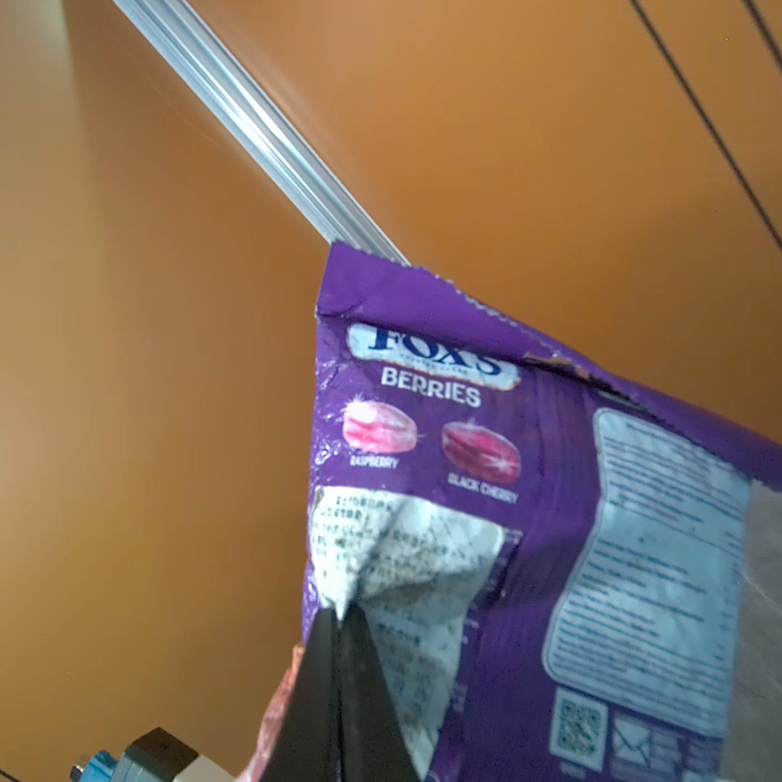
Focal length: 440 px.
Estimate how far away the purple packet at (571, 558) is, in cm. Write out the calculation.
Physical size ≈ 11.0 cm
Edge pixels: (310, 493), (738, 601)
Apparent size = √((738 - 310)² + (601 - 493)²) = 441 px
Depth = focal length × physical size / apparent size = 440 × 11.0 / 441 = 11.0 cm
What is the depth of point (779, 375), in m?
0.349
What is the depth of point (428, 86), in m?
0.365
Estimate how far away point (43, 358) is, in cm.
44.9
